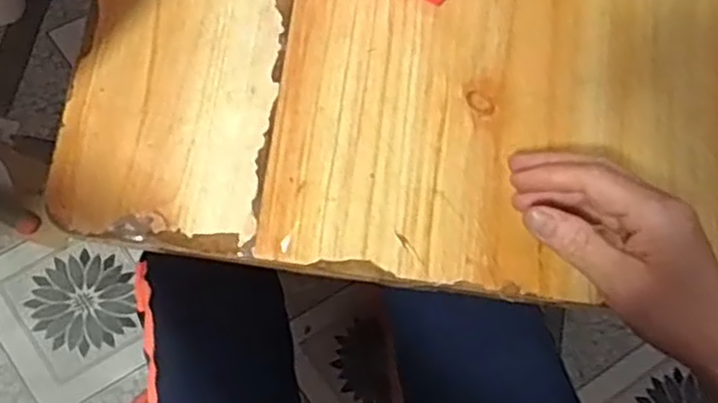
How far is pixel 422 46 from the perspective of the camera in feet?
1.619

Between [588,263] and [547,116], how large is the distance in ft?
0.441

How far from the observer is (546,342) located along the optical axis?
55.0 cm

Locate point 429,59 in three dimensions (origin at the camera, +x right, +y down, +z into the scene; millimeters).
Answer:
(47, -97, 492)

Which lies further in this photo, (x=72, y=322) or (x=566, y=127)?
(x=72, y=322)

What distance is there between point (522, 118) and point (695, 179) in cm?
11.8

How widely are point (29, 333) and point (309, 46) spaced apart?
0.648 m

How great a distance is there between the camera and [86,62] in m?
0.461

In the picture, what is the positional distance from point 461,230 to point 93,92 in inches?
9.92

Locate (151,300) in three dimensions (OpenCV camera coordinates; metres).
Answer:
(-0.165, 0.077, 0.573)

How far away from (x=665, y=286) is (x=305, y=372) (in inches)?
25.68

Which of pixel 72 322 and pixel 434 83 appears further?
pixel 72 322

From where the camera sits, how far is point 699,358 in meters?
0.375

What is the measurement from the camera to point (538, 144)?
0.485 meters

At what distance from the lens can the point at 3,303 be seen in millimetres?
922

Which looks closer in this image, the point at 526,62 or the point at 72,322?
the point at 526,62

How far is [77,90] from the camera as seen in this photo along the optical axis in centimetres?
45.6

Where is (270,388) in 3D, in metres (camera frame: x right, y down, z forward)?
(-0.073, 0.150, 0.598)

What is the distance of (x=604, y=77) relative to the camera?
0.503 metres

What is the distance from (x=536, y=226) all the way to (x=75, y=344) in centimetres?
71.8

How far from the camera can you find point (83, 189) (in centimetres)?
44.1
